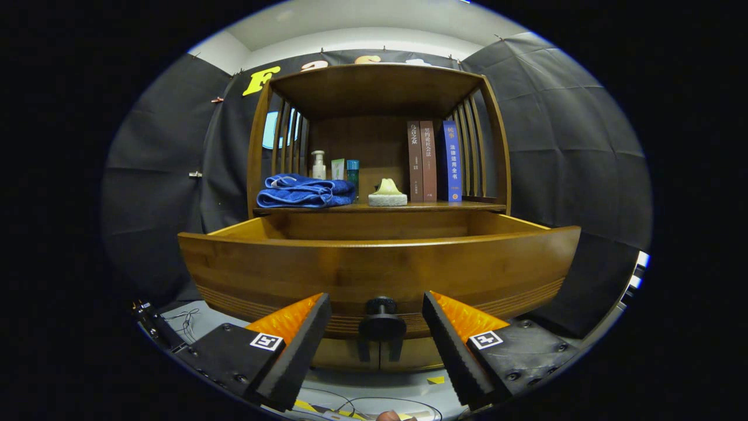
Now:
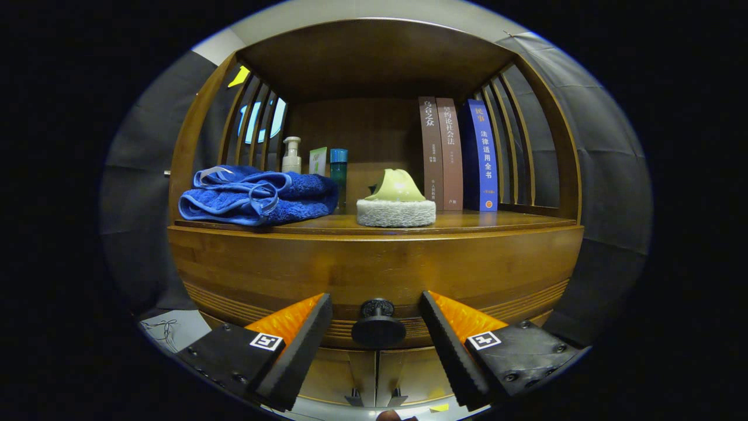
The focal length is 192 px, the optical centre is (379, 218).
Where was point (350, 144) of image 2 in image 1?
[359, 153]
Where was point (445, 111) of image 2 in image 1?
[425, 132]
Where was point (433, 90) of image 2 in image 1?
[421, 109]
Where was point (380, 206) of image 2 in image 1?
[379, 197]
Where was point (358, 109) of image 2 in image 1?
[364, 126]
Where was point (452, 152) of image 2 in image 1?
[429, 162]
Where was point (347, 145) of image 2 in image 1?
[357, 155]
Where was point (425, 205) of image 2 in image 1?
[400, 196]
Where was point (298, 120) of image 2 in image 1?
[318, 134]
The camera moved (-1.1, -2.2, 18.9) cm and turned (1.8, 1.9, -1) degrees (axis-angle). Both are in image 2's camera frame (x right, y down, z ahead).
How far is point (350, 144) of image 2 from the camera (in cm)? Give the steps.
Match in image 1: (359, 153)
Lens distortion: too large to triangulate
Estimated depth ≈ 47.1 cm
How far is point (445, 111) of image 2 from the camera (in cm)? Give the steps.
Match in image 1: (425, 132)
Lens distortion: too large to triangulate
Estimated depth ≈ 31.0 cm
